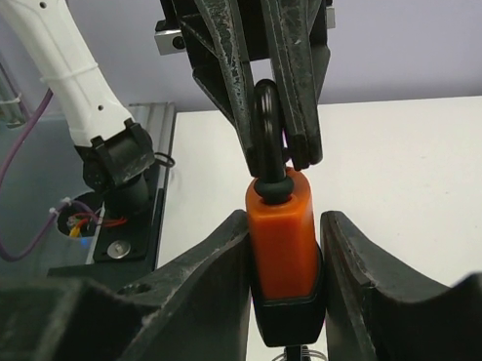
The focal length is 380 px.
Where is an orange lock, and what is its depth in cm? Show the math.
Location: (283, 239)
Endpoints: (251, 238), (315, 230)
Apparent size = sqrt((315 - 251)**2 + (238 - 230)**2) = 64 px
True size ~ 1.9 cm
Depth = focal length * true size / apparent size = 380 * 1.9 / 64 = 11.3 cm
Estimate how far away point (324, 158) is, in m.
0.690
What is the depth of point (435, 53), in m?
0.822
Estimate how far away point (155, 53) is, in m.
0.738
